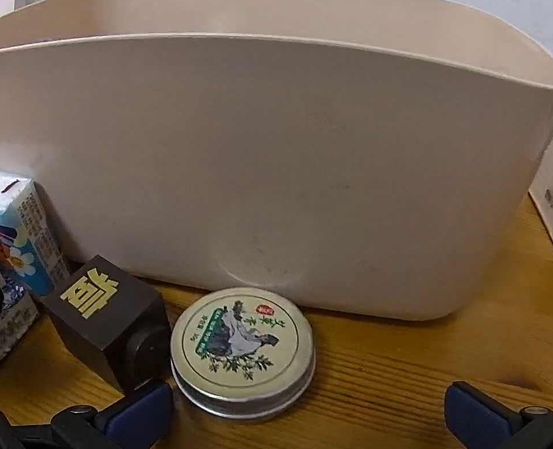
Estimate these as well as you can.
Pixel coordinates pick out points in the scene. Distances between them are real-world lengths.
Question: distance the point at <390, 330> and the point at <2, 366>
Reply in plain English.
Answer: Roughly 177 mm.

Question: Depth ordering question: the point at <2, 366> in front of the point at <409, 164> relative to the camera?
Answer: no

Question: Based on this photo, what's the distance between the point at <367, 136> and the point at <400, 144>? Reply in plain English.
Answer: The distance is about 10 mm.

Question: Tell me the distance from the viewpoint to the point at <367, 136>. Reply in plain English.
Answer: Depth: 117 mm.

Question: Give the depth of the point at <400, 144> relative to the camera. Reply in plain English.
Answer: The depth is 116 mm.

Question: For the log: distance between the point at <187, 446> and the point at <351, 428>? Reply in plain English.
Answer: About 61 mm.

Question: Give the depth of the point at <187, 446> relative to the camera. Reply in plain English.
Answer: It's roughly 135 mm from the lens.

